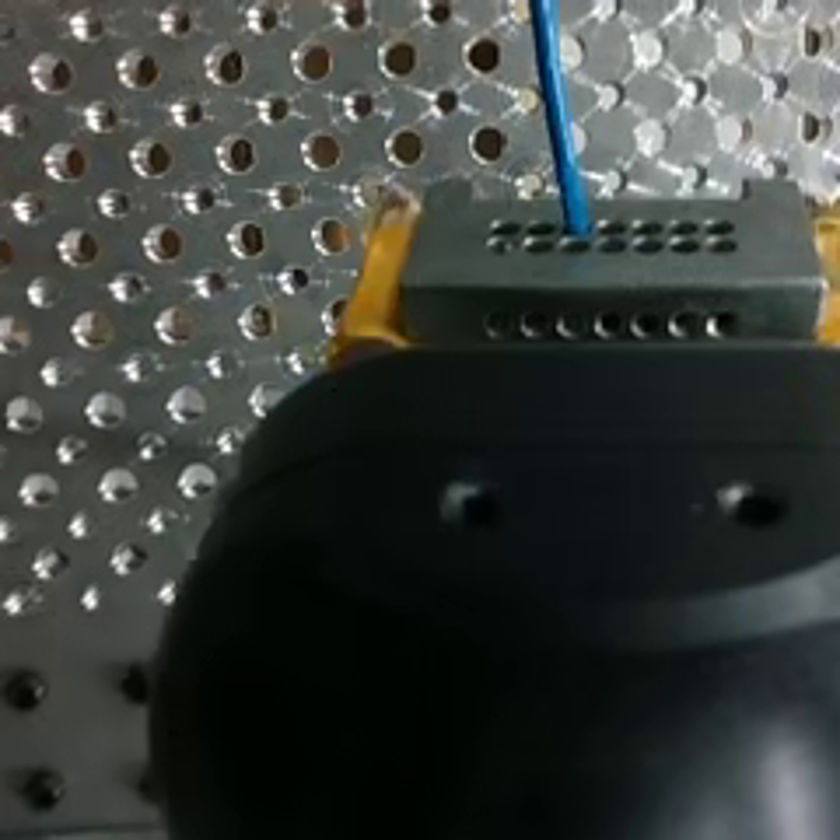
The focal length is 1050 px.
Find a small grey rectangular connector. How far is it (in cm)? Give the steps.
Location: (701, 267)
Edge pixels: (411, 262), (817, 262)
Apparent size = 817 − 411 = 406 px
Physical size ≈ 4.7 cm
Depth = focal length × physical size / apparent size = 1050 × 4.7 / 406 = 12.2 cm
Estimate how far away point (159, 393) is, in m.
0.267
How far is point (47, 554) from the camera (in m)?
0.275
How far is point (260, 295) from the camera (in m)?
0.262
